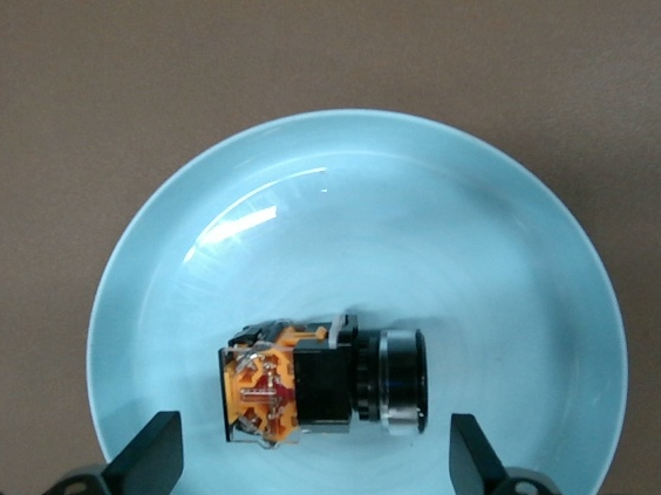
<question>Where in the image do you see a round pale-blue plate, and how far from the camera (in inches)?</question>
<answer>(505, 262), 6.2 in</answer>
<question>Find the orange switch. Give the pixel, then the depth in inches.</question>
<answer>(318, 385), 5.6 in</answer>
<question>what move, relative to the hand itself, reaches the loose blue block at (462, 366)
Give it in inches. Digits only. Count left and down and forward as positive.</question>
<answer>not in the image</answer>
